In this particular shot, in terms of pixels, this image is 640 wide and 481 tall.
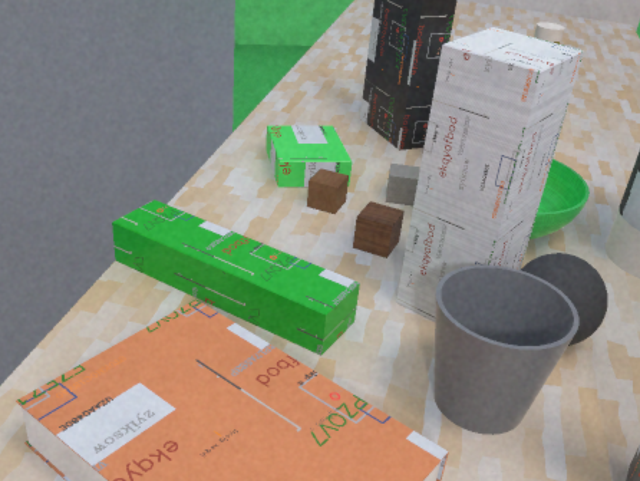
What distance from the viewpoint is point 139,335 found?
433mm

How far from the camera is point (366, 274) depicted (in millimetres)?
573

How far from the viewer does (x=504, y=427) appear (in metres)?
0.43

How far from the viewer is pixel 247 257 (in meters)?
0.51

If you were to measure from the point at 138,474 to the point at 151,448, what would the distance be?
1.7 centimetres

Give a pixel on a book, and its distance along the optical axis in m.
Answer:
(234, 464), 0.353 m

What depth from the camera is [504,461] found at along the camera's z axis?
0.41 m

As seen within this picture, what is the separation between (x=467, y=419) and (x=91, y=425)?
0.22 metres

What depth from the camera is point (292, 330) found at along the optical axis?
0.48m

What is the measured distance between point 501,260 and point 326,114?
428 millimetres

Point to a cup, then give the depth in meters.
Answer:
[487, 368], 0.395 meters

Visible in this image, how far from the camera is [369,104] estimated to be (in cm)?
83.7

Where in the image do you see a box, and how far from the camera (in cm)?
(484, 157), 45.0 cm

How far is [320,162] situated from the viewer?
0.69 m

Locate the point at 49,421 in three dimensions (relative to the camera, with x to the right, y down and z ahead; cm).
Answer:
(-14.2, 9.5, 36.7)

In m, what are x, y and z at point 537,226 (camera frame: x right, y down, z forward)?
(0.182, -0.012, 0.593)
